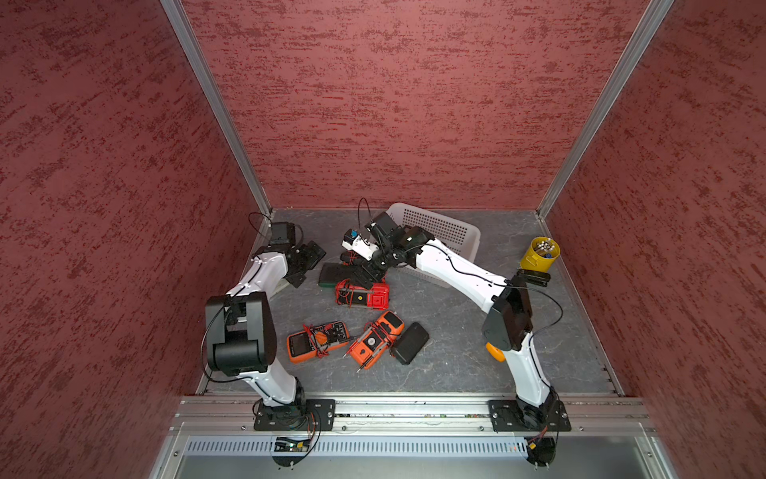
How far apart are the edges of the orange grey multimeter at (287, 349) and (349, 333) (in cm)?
17.6
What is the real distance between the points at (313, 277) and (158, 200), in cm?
49.0
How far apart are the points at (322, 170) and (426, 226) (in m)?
0.456
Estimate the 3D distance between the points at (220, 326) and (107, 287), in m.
0.306
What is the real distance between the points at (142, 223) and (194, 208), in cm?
17.7
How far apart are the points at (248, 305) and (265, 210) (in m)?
0.862
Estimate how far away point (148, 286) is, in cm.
66.5
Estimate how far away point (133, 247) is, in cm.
62.5
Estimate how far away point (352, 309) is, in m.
0.942
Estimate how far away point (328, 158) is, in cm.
107.0
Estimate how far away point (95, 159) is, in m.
0.546
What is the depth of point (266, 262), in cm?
61.2
